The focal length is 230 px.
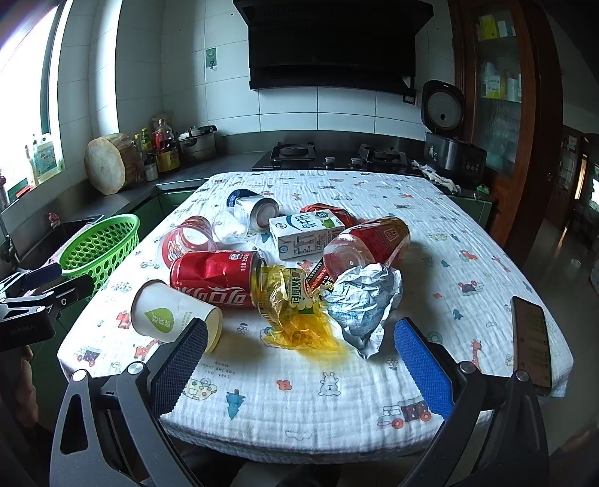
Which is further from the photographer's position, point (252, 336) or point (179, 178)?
point (179, 178)

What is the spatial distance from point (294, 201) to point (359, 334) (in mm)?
398

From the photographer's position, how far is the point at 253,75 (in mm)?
937

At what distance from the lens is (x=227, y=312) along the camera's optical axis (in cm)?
26.5

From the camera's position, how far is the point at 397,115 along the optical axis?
3.476 ft

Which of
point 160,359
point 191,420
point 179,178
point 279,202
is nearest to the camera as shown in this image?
point 160,359

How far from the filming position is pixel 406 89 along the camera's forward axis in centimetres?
91.7

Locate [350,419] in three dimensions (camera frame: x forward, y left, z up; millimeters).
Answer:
(159, -45, -142)

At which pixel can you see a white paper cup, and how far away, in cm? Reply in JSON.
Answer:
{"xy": [172, 313], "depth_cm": 19.0}

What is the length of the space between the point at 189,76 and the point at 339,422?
1617mm

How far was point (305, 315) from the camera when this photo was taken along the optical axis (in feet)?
0.695

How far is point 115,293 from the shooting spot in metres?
0.284

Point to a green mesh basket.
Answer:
(99, 245)

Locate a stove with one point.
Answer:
(337,156)

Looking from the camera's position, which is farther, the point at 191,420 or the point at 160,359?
the point at 191,420

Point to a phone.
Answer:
[532, 341]

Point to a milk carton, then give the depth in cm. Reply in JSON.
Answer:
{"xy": [305, 229], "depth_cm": 34.0}

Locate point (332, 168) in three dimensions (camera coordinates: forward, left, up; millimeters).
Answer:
(883, -137, 351)

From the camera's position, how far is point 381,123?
1.103m

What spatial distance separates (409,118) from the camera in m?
1.057

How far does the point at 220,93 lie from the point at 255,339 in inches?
53.94

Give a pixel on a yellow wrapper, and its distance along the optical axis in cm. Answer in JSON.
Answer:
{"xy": [296, 307], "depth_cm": 21.0}

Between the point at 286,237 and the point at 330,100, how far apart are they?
3.664 feet
